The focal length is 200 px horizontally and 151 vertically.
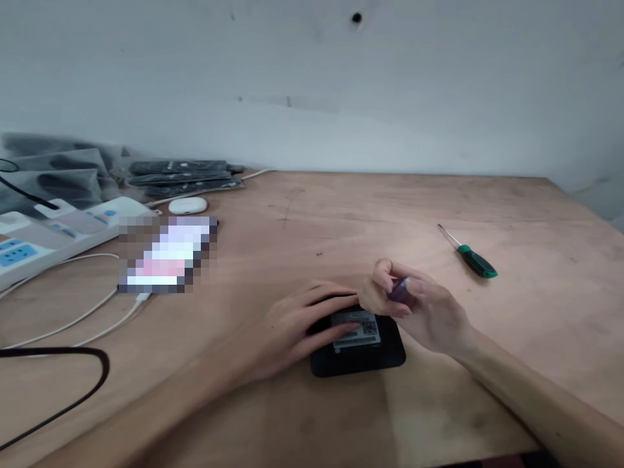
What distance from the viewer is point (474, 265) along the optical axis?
29.5cm

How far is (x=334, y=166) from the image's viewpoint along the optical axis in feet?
1.619

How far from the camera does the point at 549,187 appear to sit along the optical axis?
0.444 metres

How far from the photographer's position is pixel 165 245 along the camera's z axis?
37.0 cm

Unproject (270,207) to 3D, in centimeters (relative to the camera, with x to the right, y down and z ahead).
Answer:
(-7.9, -7.0, 43.7)

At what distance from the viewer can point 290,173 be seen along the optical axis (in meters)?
0.516

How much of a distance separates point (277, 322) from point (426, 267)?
24.8cm

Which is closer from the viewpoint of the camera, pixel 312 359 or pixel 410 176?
pixel 312 359

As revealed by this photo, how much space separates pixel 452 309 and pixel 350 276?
0.174 metres

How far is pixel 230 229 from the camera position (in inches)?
16.00

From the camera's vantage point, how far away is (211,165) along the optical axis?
48.6cm

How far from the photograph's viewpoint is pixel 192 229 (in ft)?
1.287

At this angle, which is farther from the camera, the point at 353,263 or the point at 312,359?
the point at 353,263

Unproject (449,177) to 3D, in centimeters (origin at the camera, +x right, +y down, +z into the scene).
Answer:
(36.6, -20.1, 48.7)

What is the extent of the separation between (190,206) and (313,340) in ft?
1.236

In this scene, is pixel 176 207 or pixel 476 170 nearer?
pixel 176 207

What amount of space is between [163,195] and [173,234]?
0.141 metres

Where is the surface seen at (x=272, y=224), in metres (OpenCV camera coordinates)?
(-0.069, -0.022, 0.406)

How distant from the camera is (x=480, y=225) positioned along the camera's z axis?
367mm

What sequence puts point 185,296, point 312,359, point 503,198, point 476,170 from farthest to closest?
point 476,170 → point 503,198 → point 185,296 → point 312,359

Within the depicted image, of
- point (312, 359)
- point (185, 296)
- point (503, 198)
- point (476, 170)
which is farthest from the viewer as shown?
point (476, 170)

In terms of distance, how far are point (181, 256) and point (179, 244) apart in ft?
0.080

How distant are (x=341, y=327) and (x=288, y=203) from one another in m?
0.321
